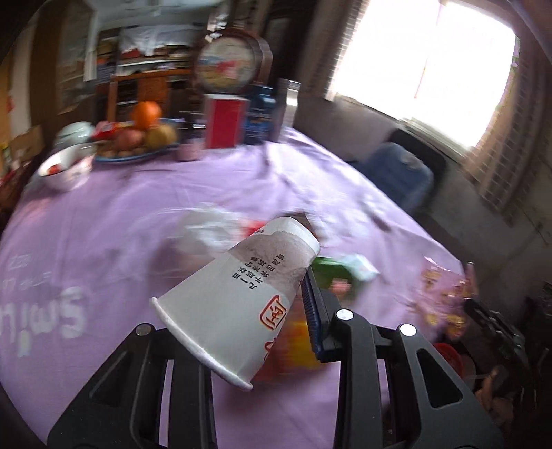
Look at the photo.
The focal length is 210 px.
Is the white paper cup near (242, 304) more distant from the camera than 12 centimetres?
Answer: No
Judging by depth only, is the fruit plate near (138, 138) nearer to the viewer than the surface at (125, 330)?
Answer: No
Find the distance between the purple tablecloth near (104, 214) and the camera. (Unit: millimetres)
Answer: The purple tablecloth near (104, 214) sits about 274 millimetres away.
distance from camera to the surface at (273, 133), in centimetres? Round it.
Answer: Approximately 65 centimetres.
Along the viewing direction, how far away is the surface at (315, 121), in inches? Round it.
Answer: 62 inches from the camera.
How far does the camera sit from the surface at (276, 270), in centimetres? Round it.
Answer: Estimated at 10 centimetres.
